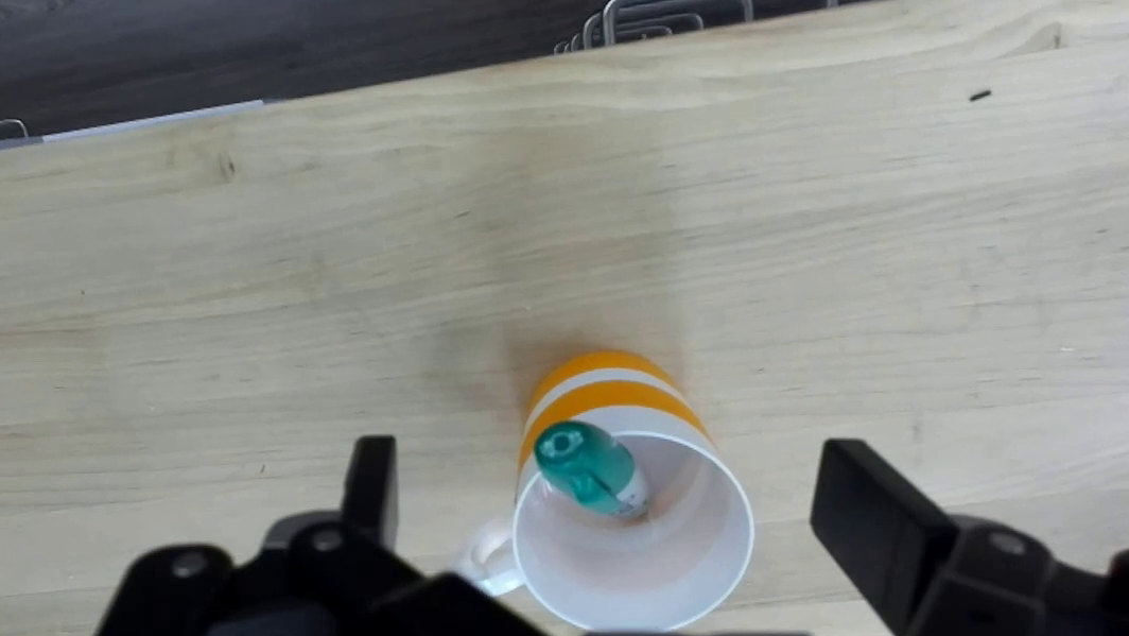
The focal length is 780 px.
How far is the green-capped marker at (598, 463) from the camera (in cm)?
19.2
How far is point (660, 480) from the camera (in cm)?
29.2
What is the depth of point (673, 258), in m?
0.288
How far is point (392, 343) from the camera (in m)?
0.307
